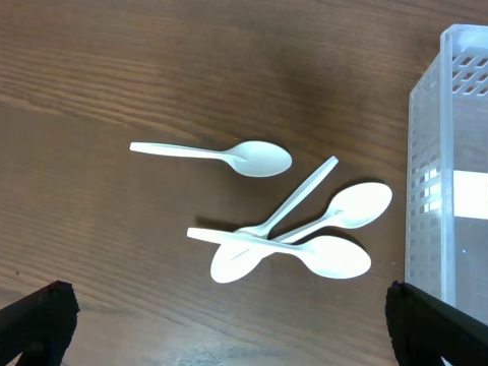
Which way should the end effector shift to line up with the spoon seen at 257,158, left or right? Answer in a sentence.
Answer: In this image, the spoon seen at 257,158 sits on the gripper's right.
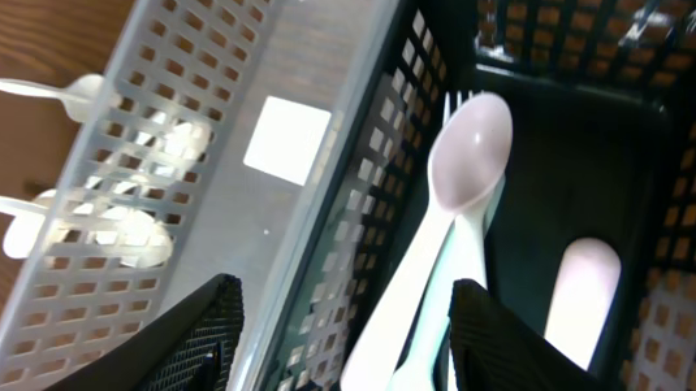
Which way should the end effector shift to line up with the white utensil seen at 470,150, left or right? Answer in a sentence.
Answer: In this image, the white utensil seen at 470,150 sits on the gripper's right.
